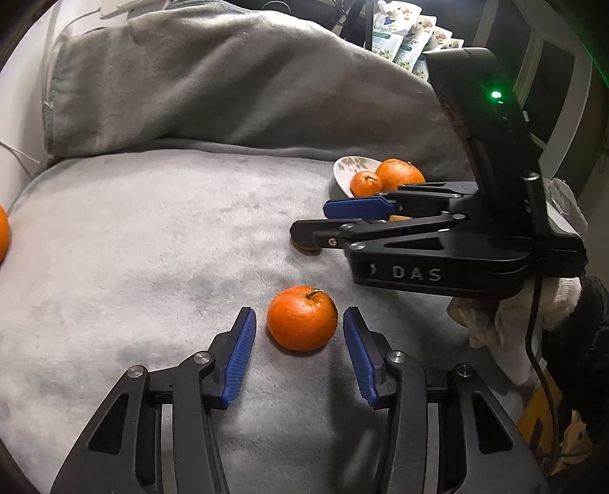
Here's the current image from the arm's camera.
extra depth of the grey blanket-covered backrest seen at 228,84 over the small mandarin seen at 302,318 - 0.103 meters
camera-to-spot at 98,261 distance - 0.130 meters
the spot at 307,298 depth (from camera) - 0.125 meters
